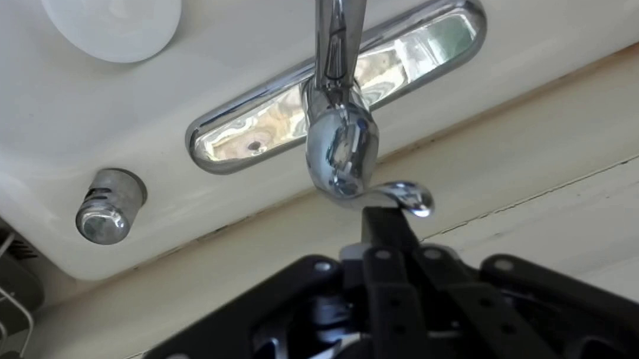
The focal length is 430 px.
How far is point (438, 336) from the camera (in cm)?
9.6
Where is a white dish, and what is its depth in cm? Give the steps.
Location: (111, 13)
Edges: (49, 17), (180, 17)
Span in pixels = 180 - 49 = 131 px
True span ≈ 13.0 cm
Depth = focal length * true span / span in pixels = 430 * 13.0 / 131 = 42.7 cm
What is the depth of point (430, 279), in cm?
11.4
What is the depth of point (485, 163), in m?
0.340
